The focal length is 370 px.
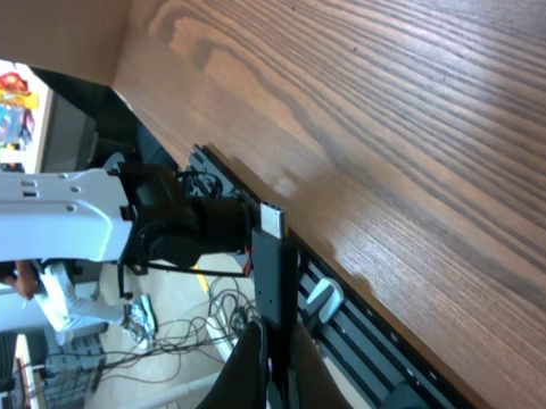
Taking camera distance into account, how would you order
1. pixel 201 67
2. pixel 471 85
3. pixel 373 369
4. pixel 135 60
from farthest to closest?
pixel 135 60 > pixel 201 67 > pixel 373 369 > pixel 471 85

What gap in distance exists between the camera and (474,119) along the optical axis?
0.261 metres

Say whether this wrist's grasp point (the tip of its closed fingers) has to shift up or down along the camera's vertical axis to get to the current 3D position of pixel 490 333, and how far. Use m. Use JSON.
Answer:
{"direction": "down", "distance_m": 0.055}

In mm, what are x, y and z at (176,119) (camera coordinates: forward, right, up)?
(574, -149, 132)

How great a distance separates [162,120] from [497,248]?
0.521 metres

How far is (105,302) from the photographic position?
2.577m

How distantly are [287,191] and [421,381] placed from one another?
21.5 centimetres

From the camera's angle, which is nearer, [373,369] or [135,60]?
[373,369]

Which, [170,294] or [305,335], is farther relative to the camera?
[170,294]

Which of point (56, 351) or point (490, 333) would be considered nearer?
point (490, 333)

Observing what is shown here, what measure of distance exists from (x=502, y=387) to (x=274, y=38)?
0.386m

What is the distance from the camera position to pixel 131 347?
240.5cm

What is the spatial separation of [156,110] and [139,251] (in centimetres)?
38.6

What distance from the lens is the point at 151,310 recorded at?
2.253 m

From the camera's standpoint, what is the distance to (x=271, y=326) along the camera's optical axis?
0.284 feet

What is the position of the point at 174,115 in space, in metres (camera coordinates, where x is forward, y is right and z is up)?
(0.581, -0.155, 0.140)

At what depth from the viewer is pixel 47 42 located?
67.7 centimetres

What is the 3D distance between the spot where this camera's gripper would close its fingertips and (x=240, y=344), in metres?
0.020

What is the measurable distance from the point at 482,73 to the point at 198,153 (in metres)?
0.341

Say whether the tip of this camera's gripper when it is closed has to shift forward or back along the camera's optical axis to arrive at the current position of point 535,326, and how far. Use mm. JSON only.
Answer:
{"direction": "forward", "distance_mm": 138}

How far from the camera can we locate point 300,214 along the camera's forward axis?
38.3cm

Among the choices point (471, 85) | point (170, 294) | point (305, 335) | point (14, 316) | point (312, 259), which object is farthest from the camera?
point (14, 316)

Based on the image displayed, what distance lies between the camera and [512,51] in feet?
0.799

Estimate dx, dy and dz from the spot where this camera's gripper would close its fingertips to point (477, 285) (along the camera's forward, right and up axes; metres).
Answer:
(0.164, 0.144, -0.023)

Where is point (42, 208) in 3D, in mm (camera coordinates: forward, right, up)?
(252, -157, -3)

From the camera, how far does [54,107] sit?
1.775m
